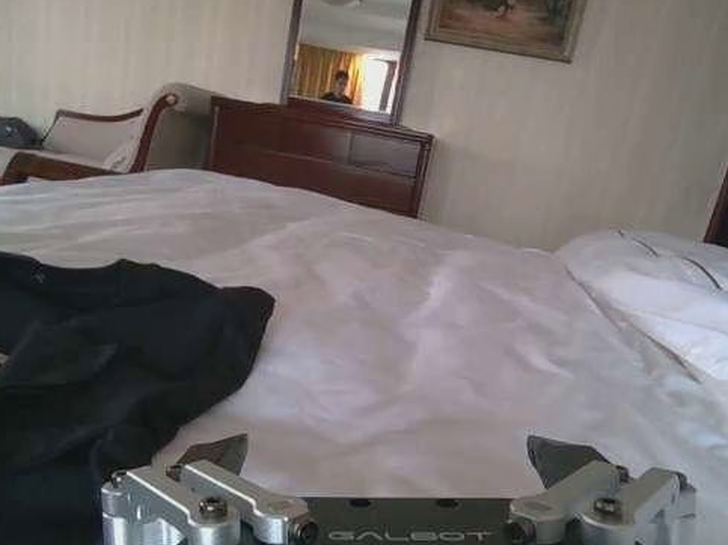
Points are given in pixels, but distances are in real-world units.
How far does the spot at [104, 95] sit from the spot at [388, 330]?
145.8 inches

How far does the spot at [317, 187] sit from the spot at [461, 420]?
108.5 inches

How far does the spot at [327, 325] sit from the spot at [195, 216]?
17.1 inches

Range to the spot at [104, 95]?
145.6 inches

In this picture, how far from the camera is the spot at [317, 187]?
122.2 inches

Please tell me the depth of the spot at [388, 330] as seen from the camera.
22.6 inches

